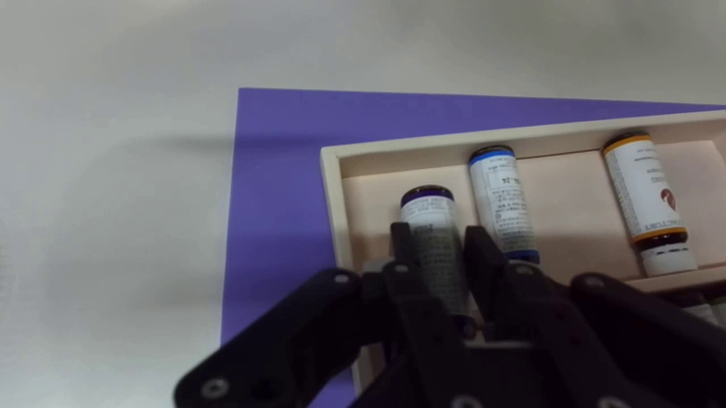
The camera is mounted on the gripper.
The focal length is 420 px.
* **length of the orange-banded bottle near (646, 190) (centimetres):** 8
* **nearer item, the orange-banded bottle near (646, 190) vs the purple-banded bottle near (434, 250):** purple-banded bottle
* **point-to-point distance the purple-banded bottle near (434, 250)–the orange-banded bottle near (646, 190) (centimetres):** 13
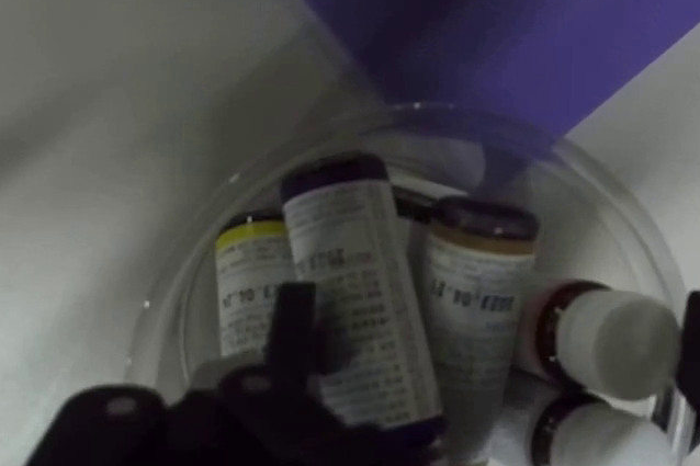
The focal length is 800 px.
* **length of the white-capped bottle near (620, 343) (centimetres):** 3
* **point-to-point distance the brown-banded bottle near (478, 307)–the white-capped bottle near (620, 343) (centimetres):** 3
